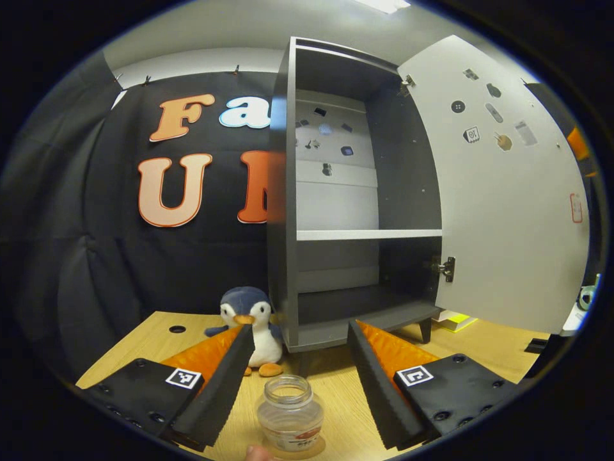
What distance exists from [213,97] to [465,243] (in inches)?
43.18

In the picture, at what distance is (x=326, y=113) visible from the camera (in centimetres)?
62.6

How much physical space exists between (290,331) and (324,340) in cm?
6.4

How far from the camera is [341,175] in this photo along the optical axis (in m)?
0.607

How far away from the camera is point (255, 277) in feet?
2.280

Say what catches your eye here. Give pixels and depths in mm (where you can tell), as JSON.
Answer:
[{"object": "plush penguin", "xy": [265, 348], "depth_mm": 344}, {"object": "round cork coaster", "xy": [314, 447]}, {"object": "wooden table", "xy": [484, 333]}, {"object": "grey cabinet", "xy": [337, 211], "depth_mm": 601}, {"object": "clear capless bottle", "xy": [290, 415]}]

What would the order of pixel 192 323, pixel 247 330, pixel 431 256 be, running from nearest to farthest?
pixel 247 330
pixel 431 256
pixel 192 323

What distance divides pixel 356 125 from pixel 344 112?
78 mm

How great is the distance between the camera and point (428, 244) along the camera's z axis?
0.429 m

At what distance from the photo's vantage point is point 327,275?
1.898ft

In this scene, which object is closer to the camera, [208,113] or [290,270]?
[290,270]

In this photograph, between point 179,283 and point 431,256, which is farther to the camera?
point 179,283

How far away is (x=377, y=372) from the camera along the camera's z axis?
0.248 feet

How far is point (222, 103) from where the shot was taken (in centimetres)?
68.8

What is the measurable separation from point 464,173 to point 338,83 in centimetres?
56.7

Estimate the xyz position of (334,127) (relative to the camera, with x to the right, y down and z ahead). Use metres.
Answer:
(0.100, -0.410, 0.628)

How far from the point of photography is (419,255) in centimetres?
45.8

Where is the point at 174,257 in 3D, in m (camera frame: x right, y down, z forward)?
(-0.473, 0.110, 0.618)
